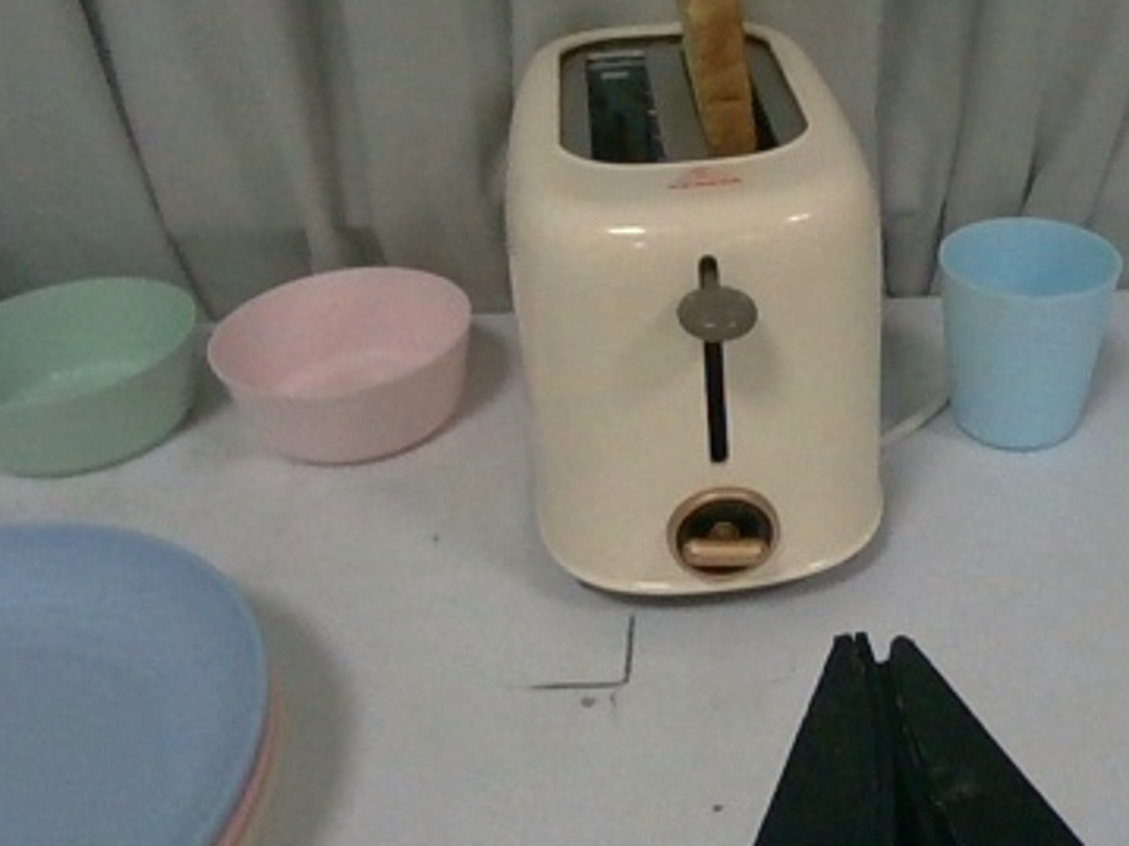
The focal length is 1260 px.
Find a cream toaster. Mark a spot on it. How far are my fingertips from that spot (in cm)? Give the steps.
Where the fingertips would meet: at (819, 661), depth ≈ 10.0 cm
Cream toaster: at (696, 294), depth ≈ 37.8 cm
Ahead = object depth - fingertip depth = 37.8 - 10.0 = 27.8 cm
Right of the fingertips ≈ -1.5 cm
Down from the fingertips ≈ -4.8 cm
Distance = √(ahead² + right² + down²) = √(27.8² + (-1.5)² + (-4.8)²) = 28.3 cm
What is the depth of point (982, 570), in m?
0.487
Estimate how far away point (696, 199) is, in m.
0.397
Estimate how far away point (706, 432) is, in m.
0.418
